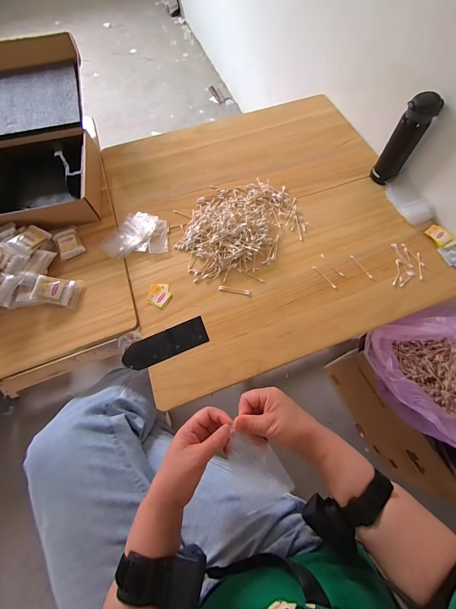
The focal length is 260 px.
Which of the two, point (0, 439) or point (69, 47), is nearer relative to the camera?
point (69, 47)

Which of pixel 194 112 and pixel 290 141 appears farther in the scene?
pixel 194 112

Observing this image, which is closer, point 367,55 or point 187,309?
point 187,309

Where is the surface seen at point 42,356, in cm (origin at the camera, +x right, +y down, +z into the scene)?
(-39.6, 10.6, 58.6)

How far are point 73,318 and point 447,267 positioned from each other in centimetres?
88.9

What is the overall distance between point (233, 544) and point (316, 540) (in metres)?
0.114

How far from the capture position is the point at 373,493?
0.358 metres

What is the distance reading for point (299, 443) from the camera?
360mm

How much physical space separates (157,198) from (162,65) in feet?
6.760

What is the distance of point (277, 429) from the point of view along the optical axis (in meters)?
0.361

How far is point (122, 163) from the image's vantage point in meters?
0.775

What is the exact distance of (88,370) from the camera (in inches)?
42.47

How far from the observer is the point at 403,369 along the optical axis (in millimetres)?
661

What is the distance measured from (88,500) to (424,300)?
739 mm

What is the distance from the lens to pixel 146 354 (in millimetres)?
569

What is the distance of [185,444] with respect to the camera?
0.361 meters

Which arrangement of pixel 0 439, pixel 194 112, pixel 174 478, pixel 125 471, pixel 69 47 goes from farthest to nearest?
pixel 194 112, pixel 0 439, pixel 69 47, pixel 125 471, pixel 174 478

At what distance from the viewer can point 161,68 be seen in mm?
1930

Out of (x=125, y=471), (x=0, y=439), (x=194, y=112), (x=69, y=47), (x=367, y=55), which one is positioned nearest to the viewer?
(x=125, y=471)

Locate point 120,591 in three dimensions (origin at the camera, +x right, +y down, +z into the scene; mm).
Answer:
(-114, 300, 313)

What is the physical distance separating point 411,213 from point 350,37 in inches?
23.16

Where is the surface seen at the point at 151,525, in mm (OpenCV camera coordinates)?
(-89, 255, 339)

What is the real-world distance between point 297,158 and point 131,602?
93.7 centimetres
